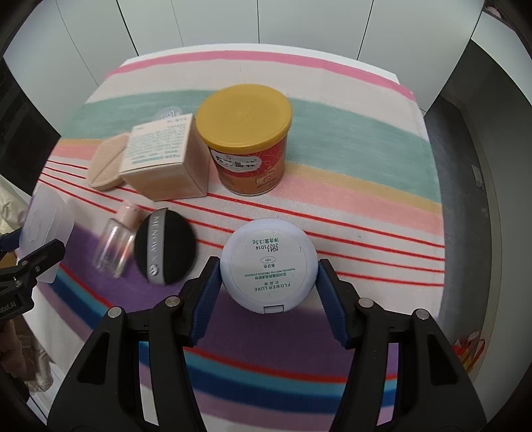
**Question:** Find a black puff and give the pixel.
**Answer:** x=168, y=245

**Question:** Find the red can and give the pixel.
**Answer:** x=247, y=139

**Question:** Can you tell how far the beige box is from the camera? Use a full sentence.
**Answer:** From where the picture was taken, the beige box is about 11.3 cm away.

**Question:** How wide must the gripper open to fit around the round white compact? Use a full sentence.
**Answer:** The width of the round white compact is 5.5 cm.

